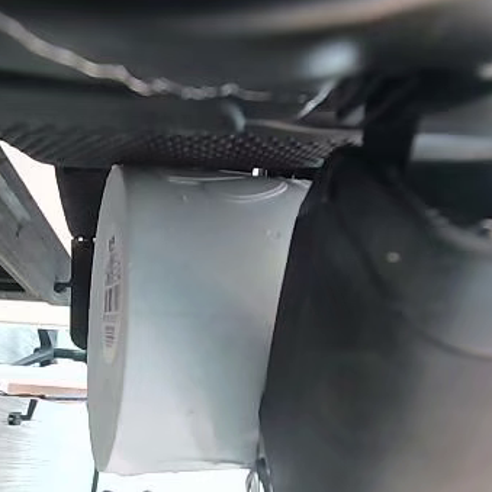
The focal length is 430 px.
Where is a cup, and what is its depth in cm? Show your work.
Location: (185, 325)
Endpoints: (164, 472), (207, 174)
Span in pixels = √((207 - 164)² + (472 - 174)²) = 301 px
Physical span ≈ 6.1 cm
Depth = focal length · physical span / span in pixels = 430 · 6.1 / 301 = 8.7 cm
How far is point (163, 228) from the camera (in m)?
0.087
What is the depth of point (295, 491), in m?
0.067
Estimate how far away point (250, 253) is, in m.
0.086
